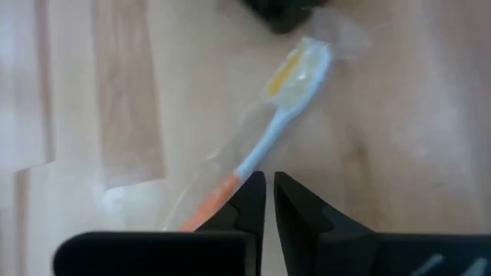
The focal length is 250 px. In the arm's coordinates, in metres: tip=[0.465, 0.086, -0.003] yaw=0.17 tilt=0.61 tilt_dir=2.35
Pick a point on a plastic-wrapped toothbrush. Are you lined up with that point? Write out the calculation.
Plastic-wrapped toothbrush: pixel (272, 115)
Going straight down, the gripper lands at: (271, 180)
Error right in the picture ≈ 0.001 m
Error up in the picture ≈ 0.029 m
Picture right, in the arm's axes = (cos(yaw), sin(yaw)) = (cos(0.17), sin(0.17)) = (0.986, 0.169)
Picture up, in the arm's axes = (-sin(yaw), cos(yaw)) = (-0.169, 0.986)
Move = error right × picture right + error up × picture up = 0.001 × (0.986, 0.169) + 0.029 × (-0.169, 0.986) = (-0.004, 0.029) m
Goal = tip + move = (0.465, 0.086) + (-0.004, 0.029) = (0.461, 0.115) m
Length of the move = √((-0.004)² + 0.029²) = 0.029 m
Lined up (within 0.02 m)? 0.029 ≥ 0.02, so no
